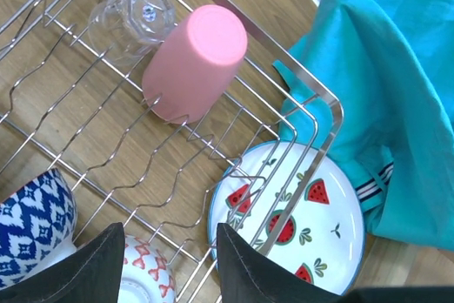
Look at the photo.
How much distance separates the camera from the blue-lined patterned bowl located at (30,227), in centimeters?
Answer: About 21.6 cm.
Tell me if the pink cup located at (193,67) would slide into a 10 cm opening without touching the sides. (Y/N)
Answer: Y.
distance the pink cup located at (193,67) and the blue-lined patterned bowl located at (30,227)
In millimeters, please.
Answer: About 170 mm.
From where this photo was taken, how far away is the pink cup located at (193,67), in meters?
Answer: About 0.272 m.
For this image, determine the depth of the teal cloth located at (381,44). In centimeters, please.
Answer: About 29.9 cm.
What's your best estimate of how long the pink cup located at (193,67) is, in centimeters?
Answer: About 11.7 cm.
